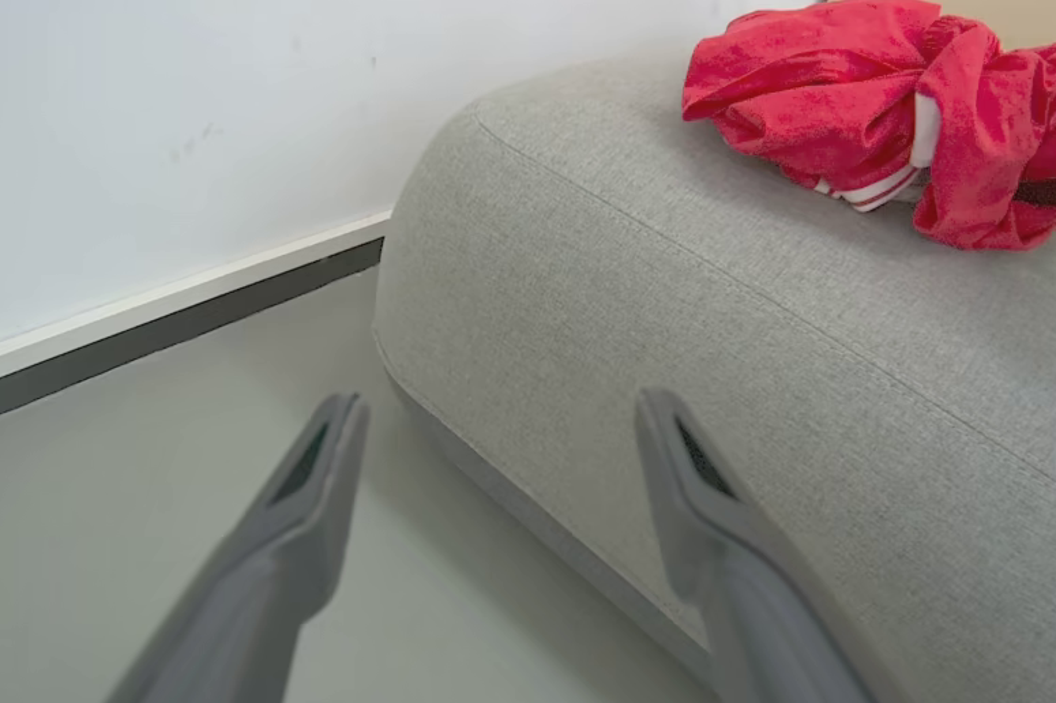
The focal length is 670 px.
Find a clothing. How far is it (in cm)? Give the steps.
Pixel: (826, 105)
Opposite edges: (899, 198), (952, 16)
Span in the image = sqrt((952 - 899)**2 + (198 - 16)**2) = 190 px
Actual span ~ 9.6 cm
Distance = focal length * actual span / span in the image = 670 * 9.6 / 190 = 33.9 cm
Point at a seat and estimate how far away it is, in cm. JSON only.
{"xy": [841, 412], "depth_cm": 33.5}
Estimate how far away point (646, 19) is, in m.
0.977
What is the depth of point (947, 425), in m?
0.318
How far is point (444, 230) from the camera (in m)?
0.455
